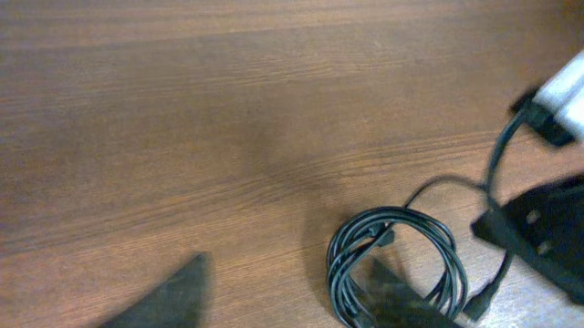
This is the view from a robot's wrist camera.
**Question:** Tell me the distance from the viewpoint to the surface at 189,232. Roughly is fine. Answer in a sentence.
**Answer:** From the viewpoint of this photo, the surface at 189,232 is 0.33 m away.

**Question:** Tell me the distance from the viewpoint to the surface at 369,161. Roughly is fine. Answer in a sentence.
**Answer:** From the viewpoint of this photo, the surface at 369,161 is 0.40 m away.

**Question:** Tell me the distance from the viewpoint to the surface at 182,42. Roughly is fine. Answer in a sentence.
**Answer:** From the viewpoint of this photo, the surface at 182,42 is 0.43 m away.

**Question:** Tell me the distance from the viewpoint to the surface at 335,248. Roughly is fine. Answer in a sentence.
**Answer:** From the viewpoint of this photo, the surface at 335,248 is 0.33 m away.

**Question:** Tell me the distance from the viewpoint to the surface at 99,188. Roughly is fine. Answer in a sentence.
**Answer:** From the viewpoint of this photo, the surface at 99,188 is 0.33 m away.

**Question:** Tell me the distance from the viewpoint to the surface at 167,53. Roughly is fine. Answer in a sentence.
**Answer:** From the viewpoint of this photo, the surface at 167,53 is 0.42 m away.

